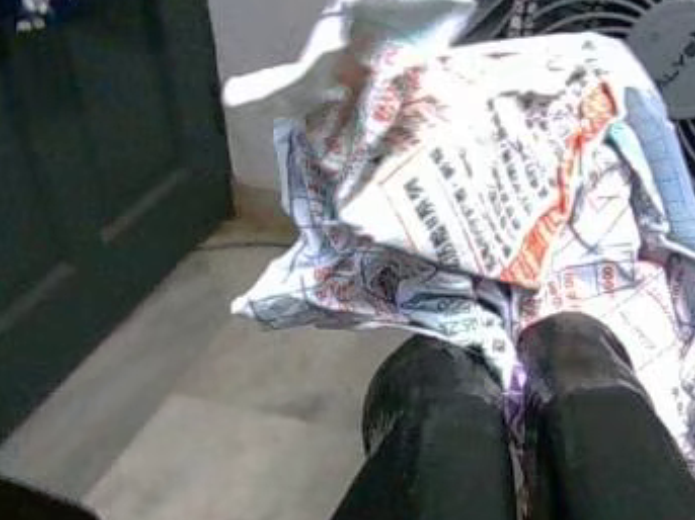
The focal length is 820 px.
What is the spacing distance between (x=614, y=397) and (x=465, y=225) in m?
0.029

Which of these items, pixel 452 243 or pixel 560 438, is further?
pixel 452 243

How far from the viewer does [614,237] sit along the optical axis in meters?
0.112

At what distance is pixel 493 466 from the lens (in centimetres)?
6.5

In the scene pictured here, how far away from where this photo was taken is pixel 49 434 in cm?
111.2

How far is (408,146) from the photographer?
0.306 feet

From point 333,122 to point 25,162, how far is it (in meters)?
1.070

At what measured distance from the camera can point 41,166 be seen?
1.113 m

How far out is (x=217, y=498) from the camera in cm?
100.9

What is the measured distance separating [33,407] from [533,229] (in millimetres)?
1150

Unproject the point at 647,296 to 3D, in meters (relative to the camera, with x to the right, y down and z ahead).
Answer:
(0.044, 0.005, 0.115)

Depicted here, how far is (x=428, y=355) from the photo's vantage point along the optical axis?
0.084 metres

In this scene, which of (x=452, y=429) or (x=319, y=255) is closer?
(x=452, y=429)

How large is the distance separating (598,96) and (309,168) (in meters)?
0.041

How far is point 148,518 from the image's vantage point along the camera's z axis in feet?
3.259

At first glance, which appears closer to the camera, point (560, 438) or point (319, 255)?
point (560, 438)

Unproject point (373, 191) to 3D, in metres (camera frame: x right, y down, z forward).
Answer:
(0.003, -0.008, 0.091)

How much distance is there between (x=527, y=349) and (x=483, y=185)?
2.1 centimetres

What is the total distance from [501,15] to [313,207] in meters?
0.379

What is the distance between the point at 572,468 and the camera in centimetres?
6.6

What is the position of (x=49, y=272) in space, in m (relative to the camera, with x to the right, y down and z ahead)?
(-0.397, 0.019, 1.147)
